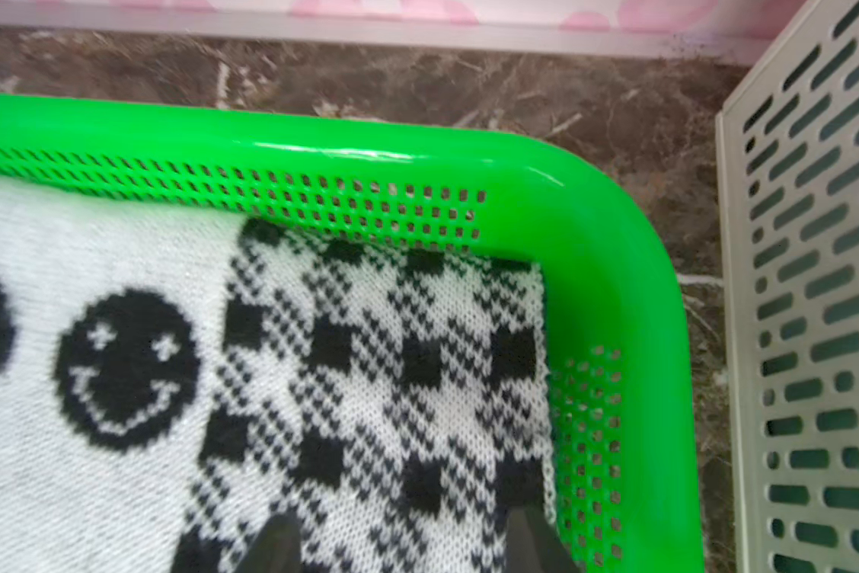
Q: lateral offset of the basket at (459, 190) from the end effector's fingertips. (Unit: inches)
0.9 in right
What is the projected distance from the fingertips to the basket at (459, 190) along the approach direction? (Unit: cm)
13.0 cm
